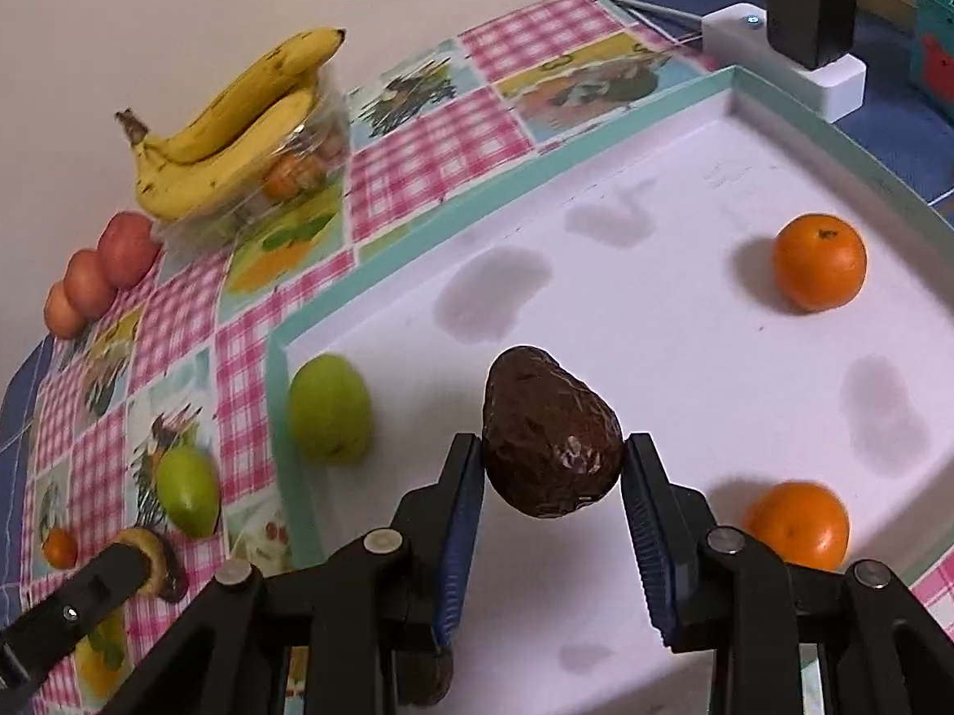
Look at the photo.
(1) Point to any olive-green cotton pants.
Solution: Not in frame
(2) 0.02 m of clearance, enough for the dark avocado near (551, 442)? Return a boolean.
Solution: False
